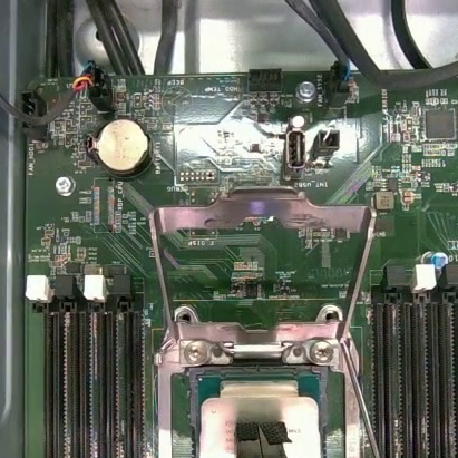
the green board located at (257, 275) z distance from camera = 170 millimeters.
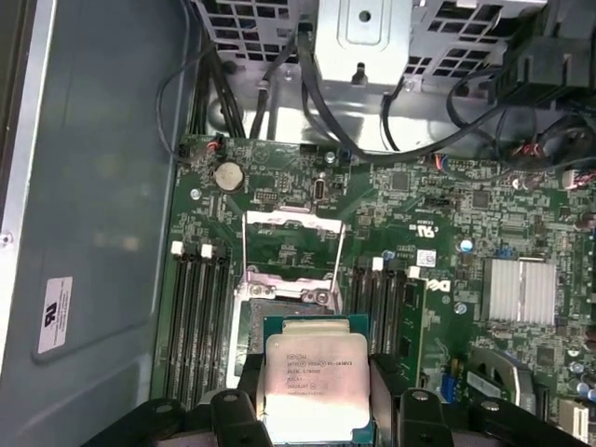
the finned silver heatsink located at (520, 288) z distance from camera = 246 millimeters.
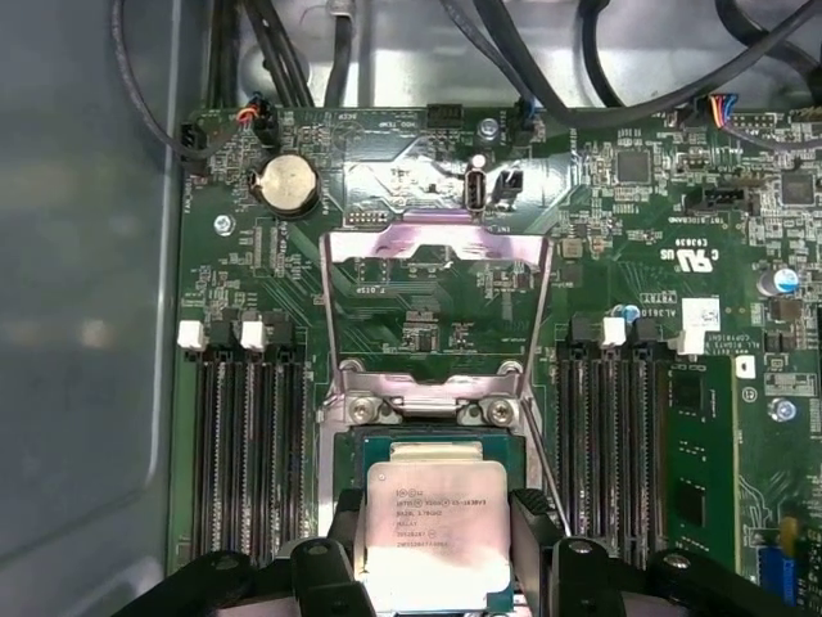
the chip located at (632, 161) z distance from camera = 181 millimeters.
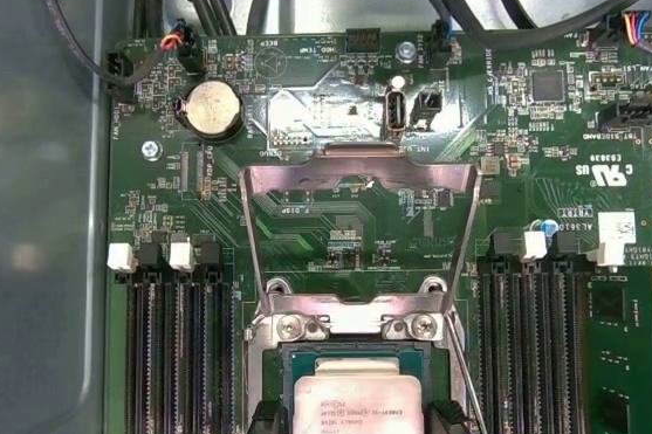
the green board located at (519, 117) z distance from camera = 170 millimeters.
